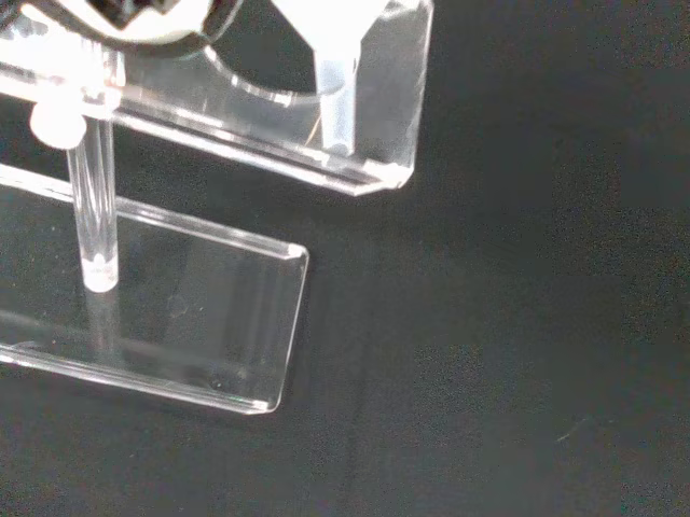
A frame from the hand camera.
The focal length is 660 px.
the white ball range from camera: 18.9 cm
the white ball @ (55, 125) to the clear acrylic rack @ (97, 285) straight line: 14.8 cm
